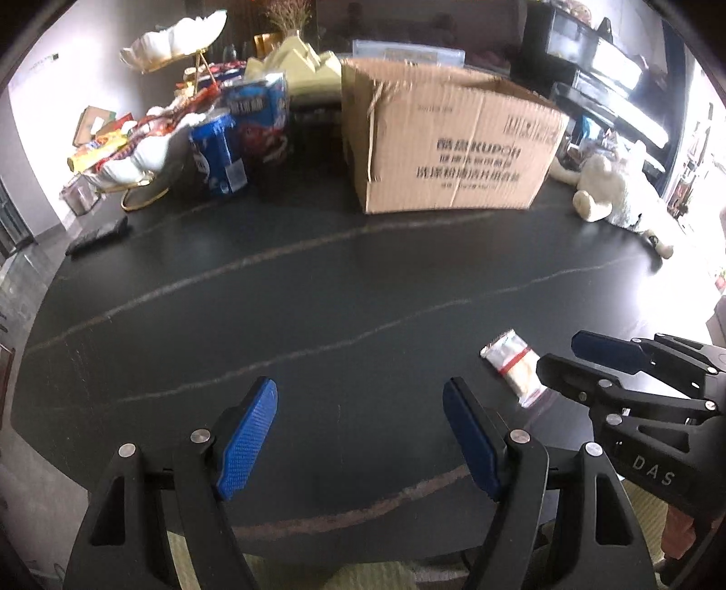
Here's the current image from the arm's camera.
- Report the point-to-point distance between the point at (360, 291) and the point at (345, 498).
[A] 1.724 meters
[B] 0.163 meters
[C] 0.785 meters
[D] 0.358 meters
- [B] 0.163 meters
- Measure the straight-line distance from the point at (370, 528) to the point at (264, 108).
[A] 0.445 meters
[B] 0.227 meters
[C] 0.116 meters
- [A] 0.445 meters
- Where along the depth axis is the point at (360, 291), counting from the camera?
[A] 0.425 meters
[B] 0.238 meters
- [B] 0.238 meters
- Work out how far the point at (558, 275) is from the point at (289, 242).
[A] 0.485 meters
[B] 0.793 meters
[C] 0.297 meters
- [C] 0.297 meters
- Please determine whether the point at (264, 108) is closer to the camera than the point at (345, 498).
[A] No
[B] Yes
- [A] No
